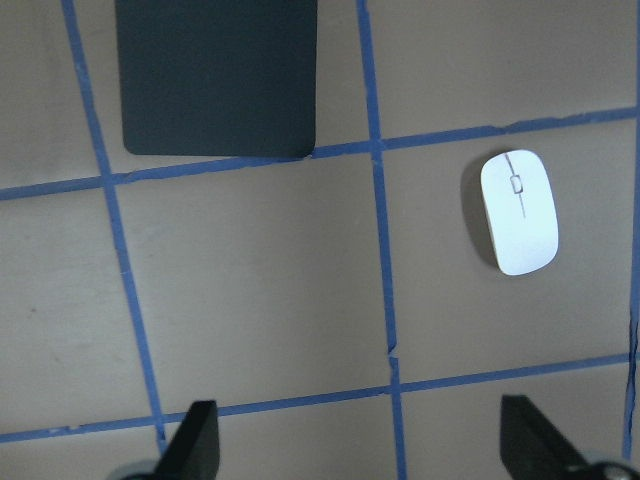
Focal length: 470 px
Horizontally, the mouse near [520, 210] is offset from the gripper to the right.
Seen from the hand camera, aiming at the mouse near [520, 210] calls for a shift up.
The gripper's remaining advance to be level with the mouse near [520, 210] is 24.7 cm.
